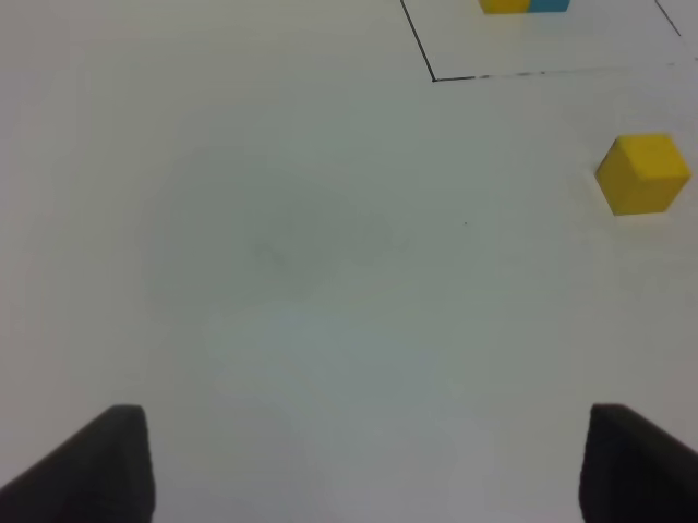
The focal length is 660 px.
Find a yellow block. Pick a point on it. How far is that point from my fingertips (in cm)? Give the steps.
Where the fingertips would meet: pixel (373, 426), depth ≈ 12.4 cm
Yellow block: pixel (644, 171), depth ≈ 43.5 cm
Forward = object depth − fingertip depth = 43.5 − 12.4 = 31.1 cm
Right of the fingertips ≈ 18.5 cm
Down from the fingertips ≈ -9.2 cm
Straight-line distance = √(forward² + right² + down²) = √(31.1² + 18.5² + (-9.2)²) = 37.3 cm
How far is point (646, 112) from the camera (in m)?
0.53
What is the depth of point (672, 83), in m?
0.55
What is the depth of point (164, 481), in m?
0.34
